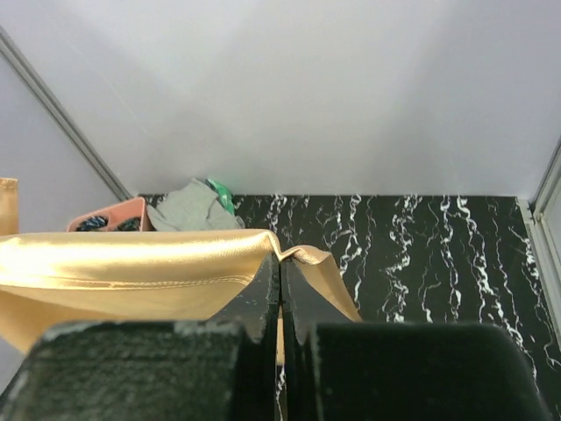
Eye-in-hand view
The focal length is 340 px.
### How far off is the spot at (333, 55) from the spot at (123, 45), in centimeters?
My estimate is 46 centimeters.

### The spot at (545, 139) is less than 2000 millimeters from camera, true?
yes

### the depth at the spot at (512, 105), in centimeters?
65 centimeters from the camera.

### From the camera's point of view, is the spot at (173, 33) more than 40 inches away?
no

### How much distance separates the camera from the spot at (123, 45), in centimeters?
74 centimeters.

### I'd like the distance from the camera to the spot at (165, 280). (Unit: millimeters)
About 173 millimeters from the camera.

